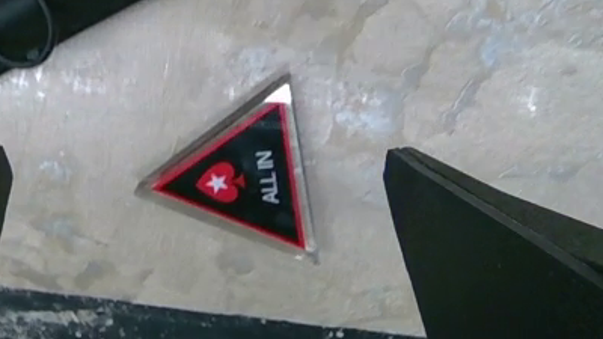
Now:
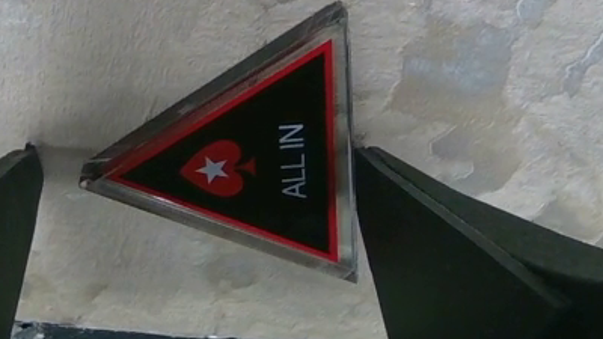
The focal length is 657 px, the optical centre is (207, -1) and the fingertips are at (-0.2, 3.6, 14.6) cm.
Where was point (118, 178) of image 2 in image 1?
[159, 189]
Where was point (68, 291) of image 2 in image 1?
[127, 274]
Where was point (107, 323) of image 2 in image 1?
[153, 300]
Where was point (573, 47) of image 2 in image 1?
[444, 101]
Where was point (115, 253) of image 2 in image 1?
[157, 246]
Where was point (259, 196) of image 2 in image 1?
[248, 201]
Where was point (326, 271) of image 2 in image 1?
[301, 259]
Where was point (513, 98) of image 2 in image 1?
[410, 136]
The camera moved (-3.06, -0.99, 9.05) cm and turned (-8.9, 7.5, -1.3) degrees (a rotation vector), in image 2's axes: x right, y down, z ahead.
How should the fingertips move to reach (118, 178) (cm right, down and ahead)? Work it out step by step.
Match in image 1: (159, 189)
Lens distortion: small
Corrected for the turn = (159, 189) rotated by (8.9, -7.5, 1.3) degrees = (71, 83)
Disparity in y = 83 - 178 = -95 px
Pixels from centre = 83 - (-1) = 84 px
Depth = (focal length · move down - pixels from centre · move ahead) / disparity = (657 · (-0.99) - 84 · 9.05) / (-95) = (-650.43 - 760.2) / (-95) = -1410.63 / (-95) = 14.8 cm
Right of the camera = (x - centre x) · depth / focal length = (118 - 207) · 14.8 / 657 = -2.0 cm
Down from the camera = (y - centre y) · depth / focal length = (178 - (-1)) · 14.8 / 657 = 4.0 cm
Offset = (right, down, depth) - fingertips = (-2.0, 4.0, 14.8) - (-0.2, 3.6, 14.6) = (-1.8, 0.4, 0.2) cm
Between the fingers? yes
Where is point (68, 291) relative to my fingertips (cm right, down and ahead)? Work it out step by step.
Match in image 1: (127, 274)
Lens distortion: small
Corrected for the turn = (127, 274) rotated by (8.9, -7.5, 1.3) degrees = (39, 163)
Disparity in y = 163 - 291 = -128 px
Pixels from centre = 163 - (-1) = 164 px
Depth = (focal length · move down - pixels from centre · move ahead) / disparity = (657 · (-0.99) - 164 · 9.05) / (-128) = (-650.43 - 1484.2) / (-128) = -2134.63 / (-128) = 16.7 cm
Right of the camera = (x - centre x) · depth / focal length = (68 - 207) · 16.7 / 657 = -3.5 cm
Down from the camera = (y - centre y) · depth / focal length = (291 - (-1)) · 16.7 / 657 = 7.4 cm
Offset = (right, down, depth) - fingertips = (-3.5, 7.4, 16.7) - (-0.2, 3.6, 14.6) = (-3.3, 3.8, 2.1) cm
Between the fingers? no
